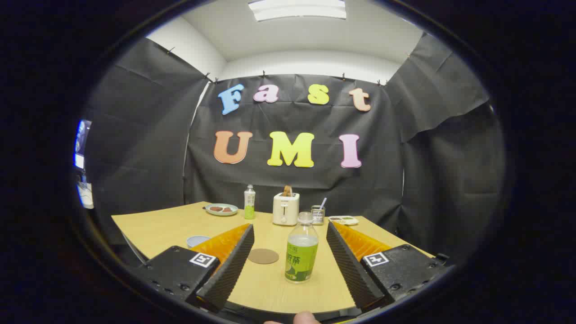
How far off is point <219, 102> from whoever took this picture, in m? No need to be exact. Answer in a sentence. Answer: The depth at point <219, 102> is 1.13 m.
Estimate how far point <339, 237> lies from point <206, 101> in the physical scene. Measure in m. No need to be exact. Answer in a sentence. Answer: In the real scene, point <206, 101> and point <339, 237> are separated by 1.57 m, point to point.
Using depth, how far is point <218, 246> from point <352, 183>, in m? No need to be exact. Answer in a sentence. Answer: A string stretched from point <218, 246> to point <352, 183> would measure 0.96 m.
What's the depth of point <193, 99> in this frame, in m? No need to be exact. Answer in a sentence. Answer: Point <193, 99> sits 1.02 m from the camera.
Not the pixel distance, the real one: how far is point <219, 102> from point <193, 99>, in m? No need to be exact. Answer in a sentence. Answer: The real-world distance between point <219, 102> and point <193, 99> is approximately 0.30 m.
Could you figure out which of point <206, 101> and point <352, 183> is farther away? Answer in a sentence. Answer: Of point <206, 101> and point <352, 183>, the more distant from the viewpoint is point <206, 101>.
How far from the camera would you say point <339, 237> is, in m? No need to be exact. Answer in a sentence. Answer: The camera is separated from point <339, 237> by 0.11 m.
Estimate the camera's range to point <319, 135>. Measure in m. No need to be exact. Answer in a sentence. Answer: Point <319, 135> sits 1.01 m from the camera.
